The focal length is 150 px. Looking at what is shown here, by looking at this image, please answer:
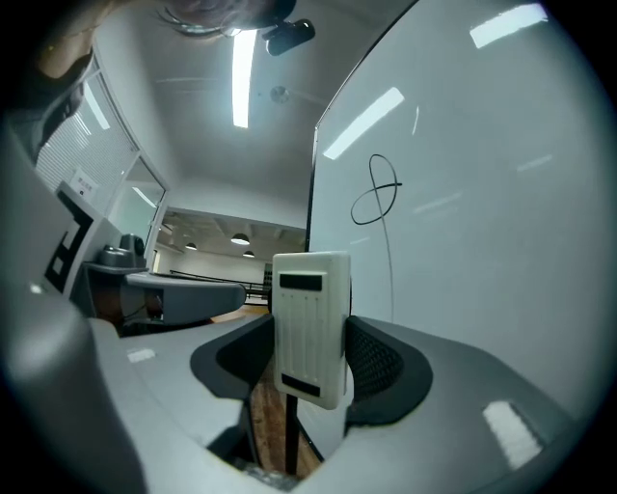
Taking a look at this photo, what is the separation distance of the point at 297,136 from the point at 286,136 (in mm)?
168

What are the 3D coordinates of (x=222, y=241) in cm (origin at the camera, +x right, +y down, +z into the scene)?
(-250.3, -9.2, 382.2)

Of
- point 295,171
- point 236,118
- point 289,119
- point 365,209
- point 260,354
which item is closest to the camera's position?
point 260,354

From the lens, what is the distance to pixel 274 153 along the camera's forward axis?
220.9 centimetres

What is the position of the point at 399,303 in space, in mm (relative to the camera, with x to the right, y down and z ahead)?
(104, 67, 146)

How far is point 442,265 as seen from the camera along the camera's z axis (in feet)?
0.357

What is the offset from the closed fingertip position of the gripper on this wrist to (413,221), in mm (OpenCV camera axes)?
(124, -80, 37)

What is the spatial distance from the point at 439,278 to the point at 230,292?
20.1 cm

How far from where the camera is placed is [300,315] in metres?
0.091

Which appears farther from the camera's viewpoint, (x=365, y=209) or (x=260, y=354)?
(x=365, y=209)

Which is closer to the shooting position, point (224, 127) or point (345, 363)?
point (345, 363)

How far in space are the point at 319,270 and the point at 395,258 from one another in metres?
0.122

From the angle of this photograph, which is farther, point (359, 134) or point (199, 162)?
point (199, 162)

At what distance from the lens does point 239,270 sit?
4.206 meters

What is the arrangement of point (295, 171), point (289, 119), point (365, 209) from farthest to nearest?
point (295, 171) > point (289, 119) > point (365, 209)

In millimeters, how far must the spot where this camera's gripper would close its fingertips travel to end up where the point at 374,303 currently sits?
123

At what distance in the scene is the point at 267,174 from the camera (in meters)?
2.505

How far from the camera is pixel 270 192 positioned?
111.51 inches

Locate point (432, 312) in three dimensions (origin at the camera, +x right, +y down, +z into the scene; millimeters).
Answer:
(120, 66, 110)

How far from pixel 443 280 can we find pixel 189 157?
3.123 meters

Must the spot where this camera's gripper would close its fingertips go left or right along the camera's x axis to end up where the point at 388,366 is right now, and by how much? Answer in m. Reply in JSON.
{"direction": "right", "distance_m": 0.042}

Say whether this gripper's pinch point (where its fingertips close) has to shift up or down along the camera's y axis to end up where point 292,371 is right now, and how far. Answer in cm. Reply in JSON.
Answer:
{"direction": "down", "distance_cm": 3.7}

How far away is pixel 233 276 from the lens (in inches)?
161.83

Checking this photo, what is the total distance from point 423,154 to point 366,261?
159 mm

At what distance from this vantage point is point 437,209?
0.118 meters

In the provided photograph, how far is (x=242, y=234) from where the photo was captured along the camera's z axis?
330.2 cm

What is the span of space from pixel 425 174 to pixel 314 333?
0.191m
